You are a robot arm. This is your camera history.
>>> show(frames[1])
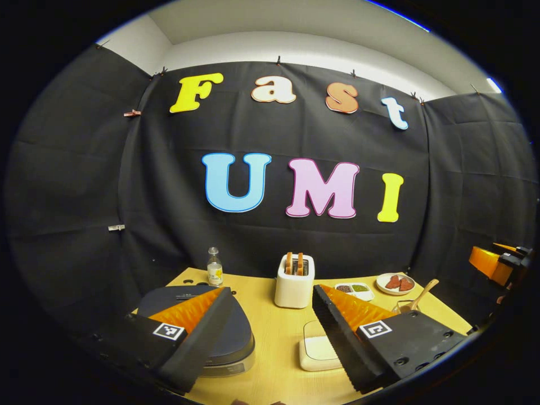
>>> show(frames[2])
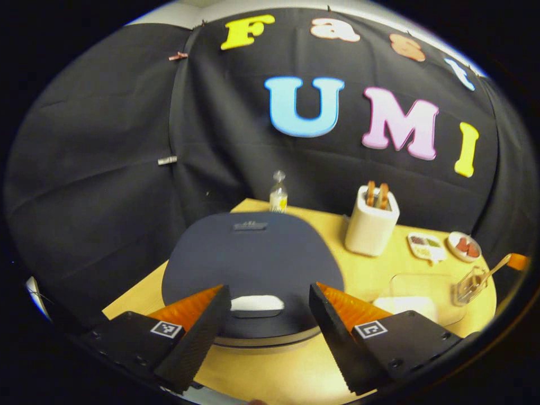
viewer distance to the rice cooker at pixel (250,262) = 21.6 centimetres
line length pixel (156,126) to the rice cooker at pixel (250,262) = 85.5 centimetres
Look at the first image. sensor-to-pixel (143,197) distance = 81.1 centimetres
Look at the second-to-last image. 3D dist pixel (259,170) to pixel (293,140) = 23.3 centimetres
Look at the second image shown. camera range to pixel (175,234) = 89.9 centimetres
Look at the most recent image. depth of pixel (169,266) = 19.4 centimetres
